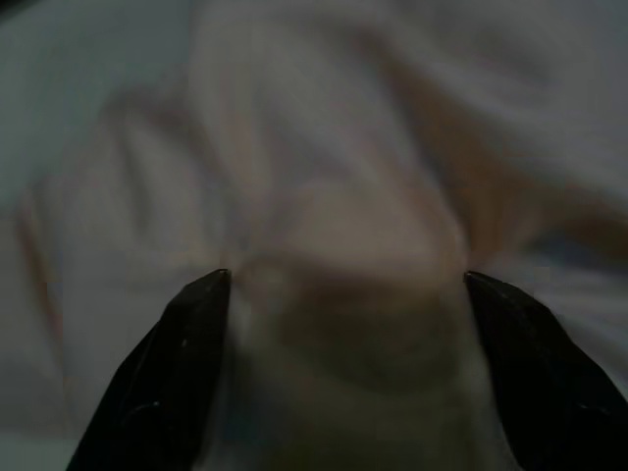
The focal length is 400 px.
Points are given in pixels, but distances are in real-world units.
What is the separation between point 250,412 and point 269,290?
0.030 meters

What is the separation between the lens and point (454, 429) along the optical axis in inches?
3.66

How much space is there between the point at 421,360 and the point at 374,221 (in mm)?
37

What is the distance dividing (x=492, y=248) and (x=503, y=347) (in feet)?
0.087

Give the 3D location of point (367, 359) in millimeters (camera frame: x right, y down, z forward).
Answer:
(13, 32, 100)

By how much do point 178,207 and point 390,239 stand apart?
63 mm

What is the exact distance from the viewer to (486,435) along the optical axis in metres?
0.091

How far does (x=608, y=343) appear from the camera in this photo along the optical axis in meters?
0.099

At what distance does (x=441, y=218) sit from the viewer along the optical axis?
10.3 cm

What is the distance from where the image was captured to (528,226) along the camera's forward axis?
104mm

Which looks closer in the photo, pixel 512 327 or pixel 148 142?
pixel 512 327

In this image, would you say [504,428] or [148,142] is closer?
[504,428]

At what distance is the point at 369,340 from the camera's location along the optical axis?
101mm

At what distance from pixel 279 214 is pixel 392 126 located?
0.125 feet

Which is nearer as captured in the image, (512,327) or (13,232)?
(512,327)

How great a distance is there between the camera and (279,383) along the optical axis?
100 mm

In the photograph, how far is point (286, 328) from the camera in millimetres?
103

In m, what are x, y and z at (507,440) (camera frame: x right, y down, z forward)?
(0.040, 0.043, 0.082)

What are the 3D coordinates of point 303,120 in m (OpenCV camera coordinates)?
(-0.003, -0.030, 0.106)

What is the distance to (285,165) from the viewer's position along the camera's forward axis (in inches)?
4.25

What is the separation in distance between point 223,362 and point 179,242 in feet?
0.126
